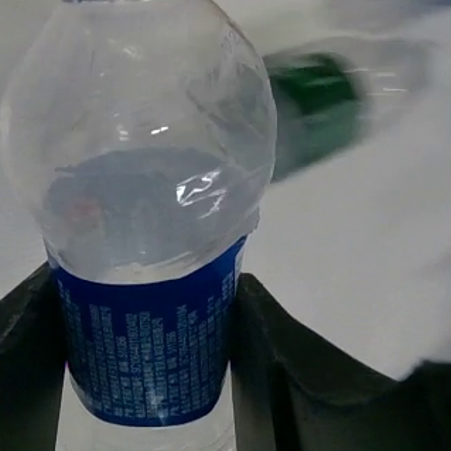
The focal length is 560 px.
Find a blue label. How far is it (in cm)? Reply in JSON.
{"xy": [147, 345], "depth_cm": 11.0}
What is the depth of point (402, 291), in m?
0.505
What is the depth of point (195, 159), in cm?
9.9
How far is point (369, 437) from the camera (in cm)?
4.6
